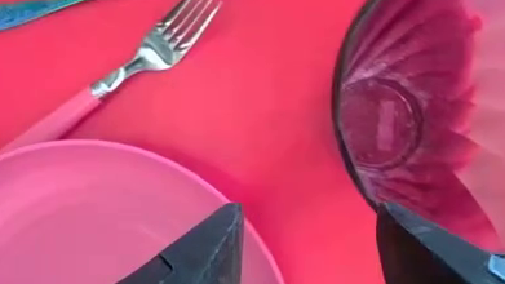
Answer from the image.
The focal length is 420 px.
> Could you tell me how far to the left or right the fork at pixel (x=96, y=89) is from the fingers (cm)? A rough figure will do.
13 cm left
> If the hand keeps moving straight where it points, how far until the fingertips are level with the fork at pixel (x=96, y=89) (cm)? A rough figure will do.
17 cm
